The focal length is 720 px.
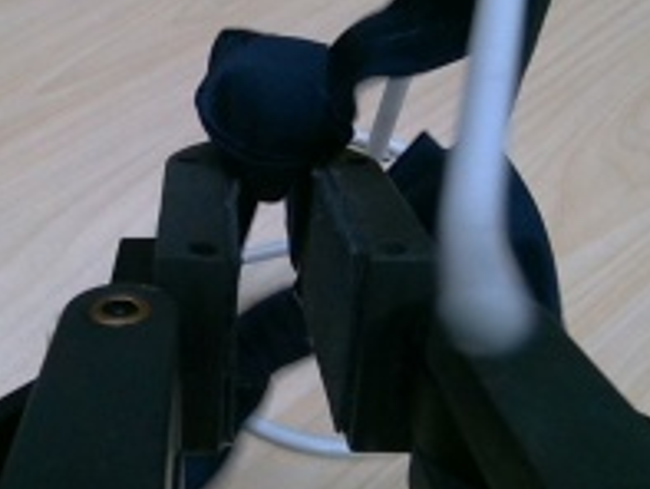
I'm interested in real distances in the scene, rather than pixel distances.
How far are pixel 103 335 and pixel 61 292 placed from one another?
205mm

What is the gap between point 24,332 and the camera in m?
0.249

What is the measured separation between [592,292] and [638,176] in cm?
6.6

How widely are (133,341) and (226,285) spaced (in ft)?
0.055

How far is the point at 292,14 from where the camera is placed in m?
0.348

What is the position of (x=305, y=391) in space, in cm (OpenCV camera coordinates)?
(-0.8, 5.1, 25.7)

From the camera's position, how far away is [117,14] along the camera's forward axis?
1.083 ft

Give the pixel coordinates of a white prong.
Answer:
[483,140]

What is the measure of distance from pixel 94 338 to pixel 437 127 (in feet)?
0.901

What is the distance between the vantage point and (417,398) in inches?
3.31

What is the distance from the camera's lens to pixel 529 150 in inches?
12.95

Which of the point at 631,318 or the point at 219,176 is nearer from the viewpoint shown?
the point at 219,176

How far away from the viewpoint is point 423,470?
82 millimetres

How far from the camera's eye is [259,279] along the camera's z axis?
0.273 metres

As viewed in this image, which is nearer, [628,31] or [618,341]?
[618,341]

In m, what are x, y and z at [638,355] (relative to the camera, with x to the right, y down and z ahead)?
(0.114, 0.041, 0.288)

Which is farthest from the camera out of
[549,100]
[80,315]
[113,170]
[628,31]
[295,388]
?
[628,31]

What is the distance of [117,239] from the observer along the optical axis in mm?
273
